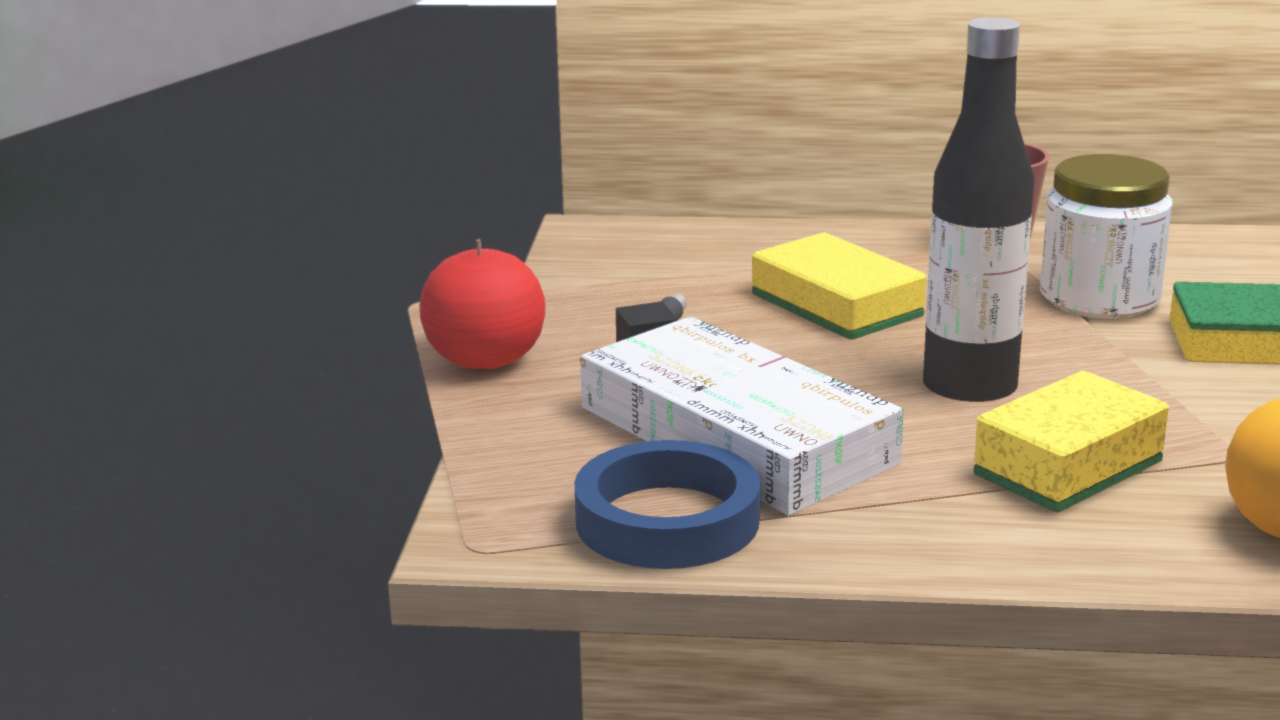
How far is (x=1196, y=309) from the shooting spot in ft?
3.75

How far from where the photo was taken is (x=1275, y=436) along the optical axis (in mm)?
899

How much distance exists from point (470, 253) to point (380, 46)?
4.14m

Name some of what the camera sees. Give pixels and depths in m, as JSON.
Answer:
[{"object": "box", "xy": [745, 409], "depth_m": 1.000}]

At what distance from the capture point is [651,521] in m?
0.91

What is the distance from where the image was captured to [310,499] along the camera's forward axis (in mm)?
2623

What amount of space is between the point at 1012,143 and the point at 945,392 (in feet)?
0.54

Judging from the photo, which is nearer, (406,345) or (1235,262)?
(1235,262)

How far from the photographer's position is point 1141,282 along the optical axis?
1.19 metres

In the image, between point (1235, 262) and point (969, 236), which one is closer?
point (969, 236)

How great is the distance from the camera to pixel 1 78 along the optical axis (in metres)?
4.31

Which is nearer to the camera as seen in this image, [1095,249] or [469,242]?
[1095,249]

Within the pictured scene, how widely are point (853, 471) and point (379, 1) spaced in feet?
15.53

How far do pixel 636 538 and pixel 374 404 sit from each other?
2.06 meters

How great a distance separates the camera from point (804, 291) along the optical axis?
120.3cm

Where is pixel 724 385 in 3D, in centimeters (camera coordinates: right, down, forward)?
(5.0, 1.5, 103.0)

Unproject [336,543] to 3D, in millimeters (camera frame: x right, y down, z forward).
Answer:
(-435, 263, 2502)

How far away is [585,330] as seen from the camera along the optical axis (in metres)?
1.20
